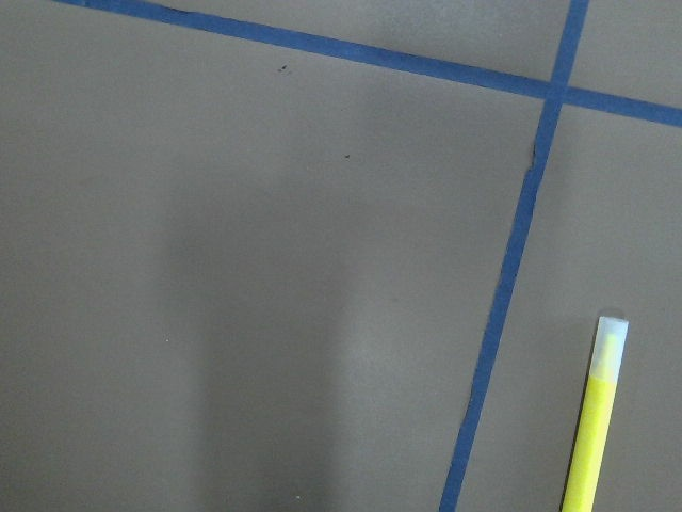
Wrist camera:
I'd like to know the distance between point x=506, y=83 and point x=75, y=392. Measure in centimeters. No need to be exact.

Approximately 33 centimetres.

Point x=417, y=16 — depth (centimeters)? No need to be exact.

Approximately 29 centimetres.

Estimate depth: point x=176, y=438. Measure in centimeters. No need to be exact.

Approximately 32 centimetres.

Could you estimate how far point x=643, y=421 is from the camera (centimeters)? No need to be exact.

Approximately 30 centimetres.

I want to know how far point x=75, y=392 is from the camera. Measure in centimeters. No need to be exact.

Approximately 32 centimetres.

